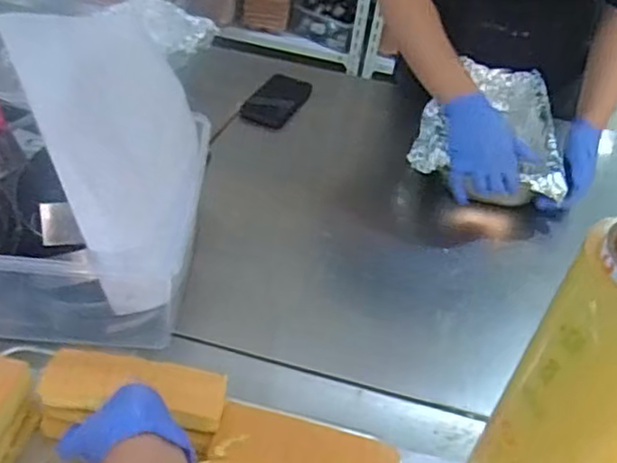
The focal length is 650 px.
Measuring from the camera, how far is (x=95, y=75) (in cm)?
62.9

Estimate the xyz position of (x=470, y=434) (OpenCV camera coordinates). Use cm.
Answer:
(15.1, 19.0, 61.3)

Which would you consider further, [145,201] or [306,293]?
[306,293]

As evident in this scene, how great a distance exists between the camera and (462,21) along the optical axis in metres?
1.051

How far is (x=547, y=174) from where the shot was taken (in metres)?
0.861

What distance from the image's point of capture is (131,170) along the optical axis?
2.119ft

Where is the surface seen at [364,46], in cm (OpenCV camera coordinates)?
(20.2, -66.7, 235.6)

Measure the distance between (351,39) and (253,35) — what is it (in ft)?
1.183

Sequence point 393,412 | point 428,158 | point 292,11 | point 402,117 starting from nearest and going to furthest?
point 393,412 → point 428,158 → point 402,117 → point 292,11

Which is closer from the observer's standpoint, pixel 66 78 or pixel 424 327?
pixel 66 78

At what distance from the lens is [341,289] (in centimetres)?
75.9

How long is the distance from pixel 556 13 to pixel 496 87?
0.461 ft

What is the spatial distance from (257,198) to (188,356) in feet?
0.900

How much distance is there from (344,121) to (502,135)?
0.311 m

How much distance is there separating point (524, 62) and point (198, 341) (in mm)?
694

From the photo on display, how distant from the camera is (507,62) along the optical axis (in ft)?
3.434

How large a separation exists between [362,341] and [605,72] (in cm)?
59.2

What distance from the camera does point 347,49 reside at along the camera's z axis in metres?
2.370

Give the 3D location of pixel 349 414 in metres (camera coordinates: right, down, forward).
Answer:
(0.040, 0.179, 0.635)

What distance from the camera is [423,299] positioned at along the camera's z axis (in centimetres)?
76.2

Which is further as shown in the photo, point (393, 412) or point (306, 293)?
point (306, 293)

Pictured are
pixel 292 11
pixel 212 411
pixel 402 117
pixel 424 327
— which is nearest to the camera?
pixel 212 411

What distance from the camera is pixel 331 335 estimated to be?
0.707m
